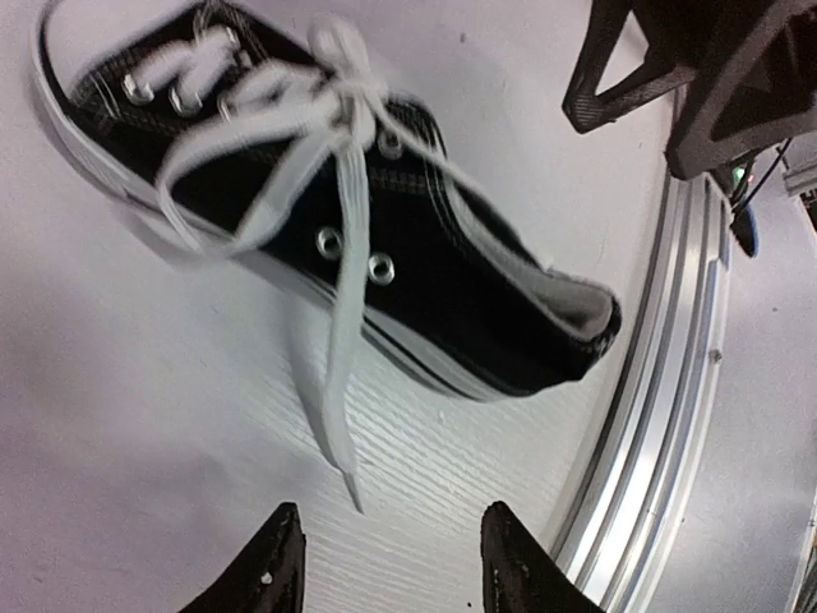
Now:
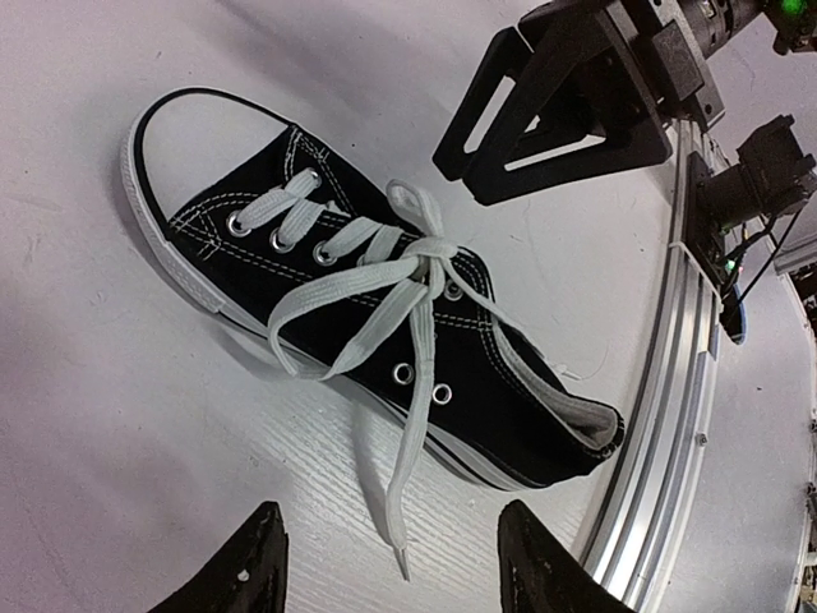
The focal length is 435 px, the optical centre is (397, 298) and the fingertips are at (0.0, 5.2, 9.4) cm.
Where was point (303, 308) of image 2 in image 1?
[192, 160]
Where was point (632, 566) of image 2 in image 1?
[640, 501]
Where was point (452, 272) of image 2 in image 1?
[385, 118]
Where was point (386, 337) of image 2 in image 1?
[298, 191]
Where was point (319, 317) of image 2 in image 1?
[232, 182]
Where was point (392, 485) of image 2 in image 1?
[328, 388]
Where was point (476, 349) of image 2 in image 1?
[427, 217]
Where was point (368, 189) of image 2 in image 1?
[297, 54]
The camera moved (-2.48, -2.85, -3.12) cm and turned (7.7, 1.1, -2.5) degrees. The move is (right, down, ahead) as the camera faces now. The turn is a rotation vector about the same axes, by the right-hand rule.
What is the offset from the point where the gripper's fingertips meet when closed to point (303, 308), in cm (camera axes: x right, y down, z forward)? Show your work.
Same point in image 1: (192, 160)
Lens distortion: too large to triangulate
Estimated depth ≈ 13.7 cm
Right of the camera = (x − centre x) × depth / focal length = (303 − 397) × 13.7 / 435 = -3.0 cm
Down from the camera = (y − centre y) × depth / focal length = (308 − 298) × 13.7 / 435 = 0.3 cm
From the fingertips = (right, down, depth) − fingertips = (-3.0, 0.3, 13.7) − (0.0, 5.2, 9.4) = (-3.0, -4.9, 4.3) cm
Would the fingertips close on that exact spot? no
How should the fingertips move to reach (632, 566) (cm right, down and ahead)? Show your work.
Same point in image 1: (640, 501)
Lens distortion: too large to triangulate
Estimated depth ≈ 21.4 cm
Right of the camera ≈ 15.0 cm
Down from the camera ≈ 17.1 cm
From the fingertips = (right, down, depth) − fingertips = (15.0, 17.1, 21.4) − (0.0, 5.2, 9.4) = (15.0, 11.9, 12.0) cm
Would the fingertips close on that exact spot? no
